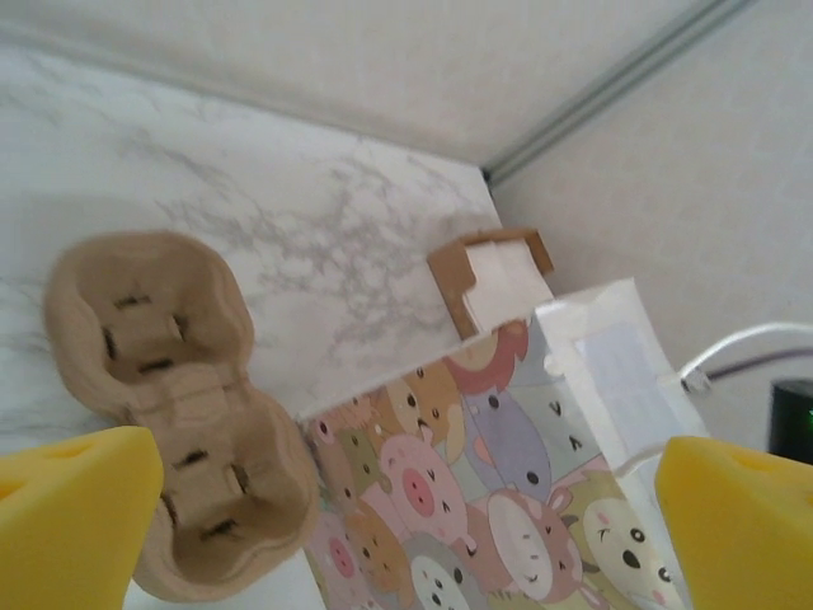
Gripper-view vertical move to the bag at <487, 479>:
down
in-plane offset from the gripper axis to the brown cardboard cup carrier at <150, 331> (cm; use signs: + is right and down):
-17, 10
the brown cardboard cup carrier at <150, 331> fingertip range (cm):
28
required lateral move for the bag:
right
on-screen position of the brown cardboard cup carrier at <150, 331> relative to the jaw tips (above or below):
above
